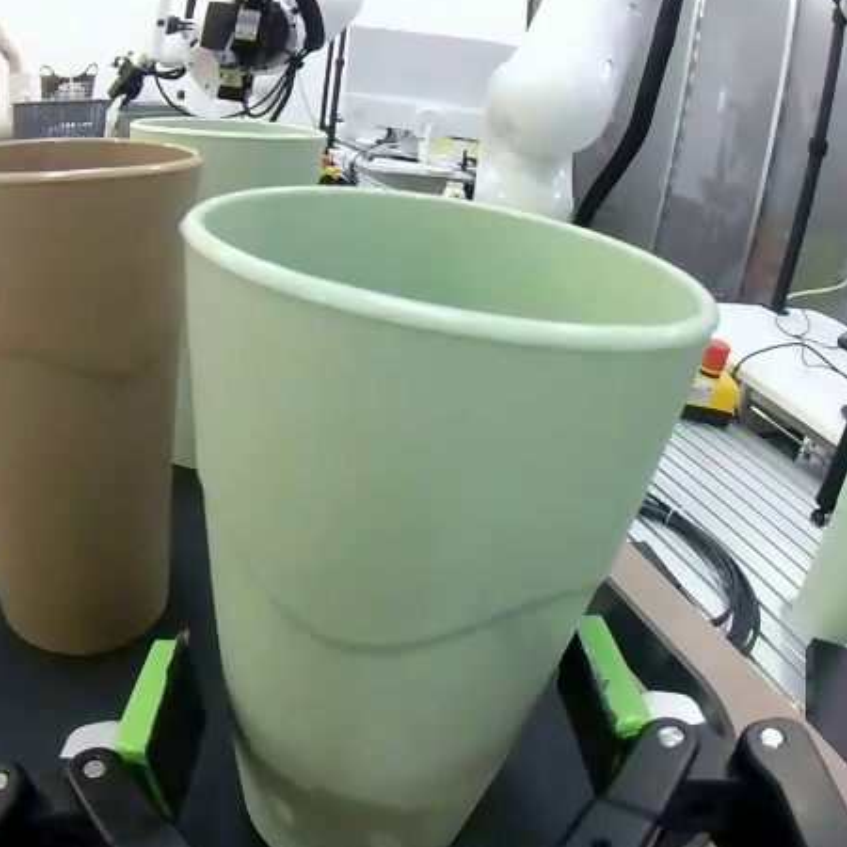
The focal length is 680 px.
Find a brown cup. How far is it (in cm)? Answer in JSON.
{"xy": [47, 247], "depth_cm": 13.1}
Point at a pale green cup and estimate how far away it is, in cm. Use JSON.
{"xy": [441, 384], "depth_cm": 7.1}
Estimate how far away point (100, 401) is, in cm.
15.5
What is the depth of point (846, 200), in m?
2.100
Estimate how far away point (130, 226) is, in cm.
14.1
